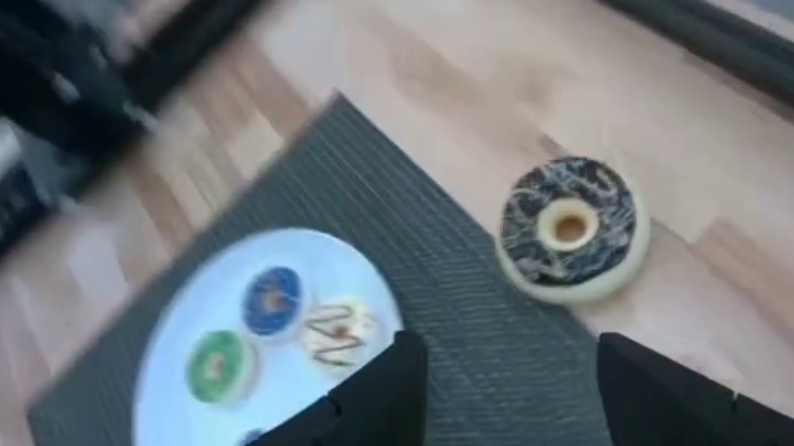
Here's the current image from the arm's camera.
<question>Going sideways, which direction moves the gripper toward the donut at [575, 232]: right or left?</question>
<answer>Right.</answer>
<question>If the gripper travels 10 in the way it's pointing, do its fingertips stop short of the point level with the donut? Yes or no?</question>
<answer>No.</answer>
